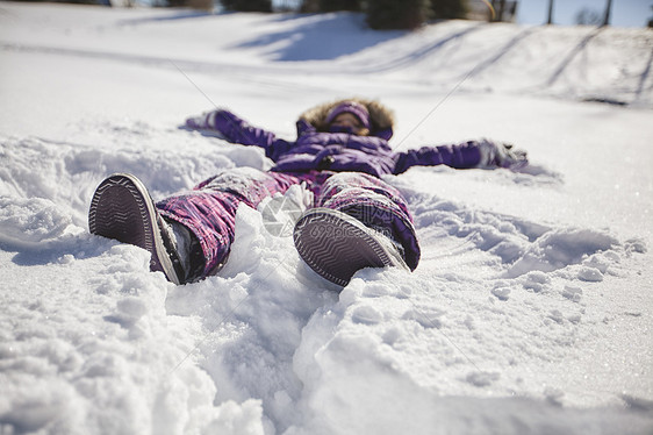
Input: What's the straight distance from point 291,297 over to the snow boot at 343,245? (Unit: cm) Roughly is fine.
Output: Somewhere around 14 centimeters.
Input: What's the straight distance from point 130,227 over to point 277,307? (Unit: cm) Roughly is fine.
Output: Somewhere around 30 centimeters.
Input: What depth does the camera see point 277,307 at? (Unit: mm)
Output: 804 millimeters or so.
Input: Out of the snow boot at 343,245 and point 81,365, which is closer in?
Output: Point 81,365 is closest.
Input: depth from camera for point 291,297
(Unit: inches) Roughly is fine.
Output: Estimated at 33 inches.
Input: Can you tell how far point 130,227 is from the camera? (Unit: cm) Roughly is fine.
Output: It's about 81 centimeters away.
